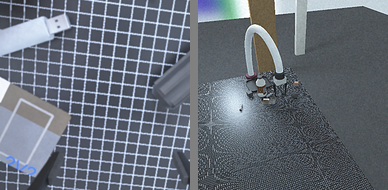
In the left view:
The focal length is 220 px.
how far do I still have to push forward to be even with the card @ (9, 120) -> 2.4 cm
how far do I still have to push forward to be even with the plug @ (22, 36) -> 1.4 cm
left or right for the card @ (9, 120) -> Left
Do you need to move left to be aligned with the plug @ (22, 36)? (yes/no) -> Yes
